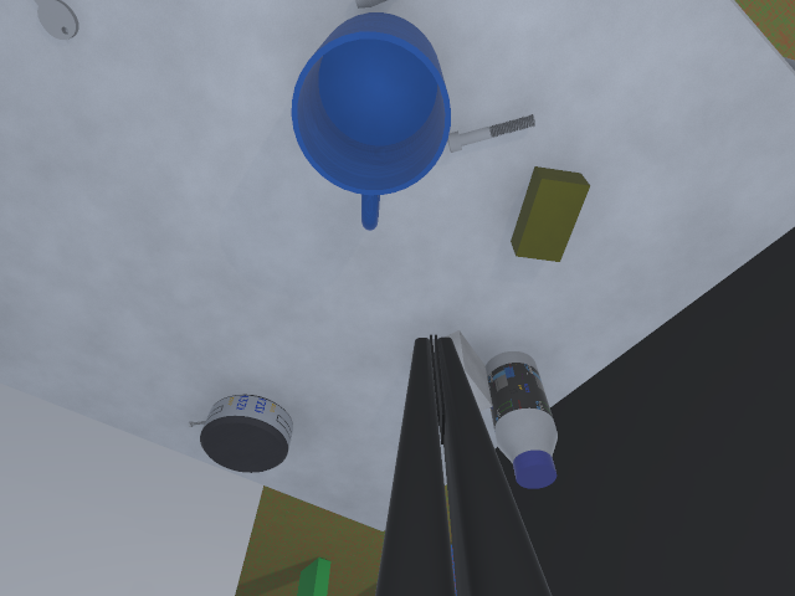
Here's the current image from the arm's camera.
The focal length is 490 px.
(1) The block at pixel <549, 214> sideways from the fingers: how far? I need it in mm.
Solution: Right: 94 mm.
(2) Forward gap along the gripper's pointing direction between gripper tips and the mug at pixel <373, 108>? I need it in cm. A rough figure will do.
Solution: 20 cm.
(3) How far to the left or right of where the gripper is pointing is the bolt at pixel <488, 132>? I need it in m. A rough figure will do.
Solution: Right: 0.05 m.
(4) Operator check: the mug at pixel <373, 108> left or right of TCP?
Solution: Left.
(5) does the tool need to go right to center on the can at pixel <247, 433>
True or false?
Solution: False.
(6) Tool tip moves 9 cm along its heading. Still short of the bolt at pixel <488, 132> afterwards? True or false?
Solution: True.
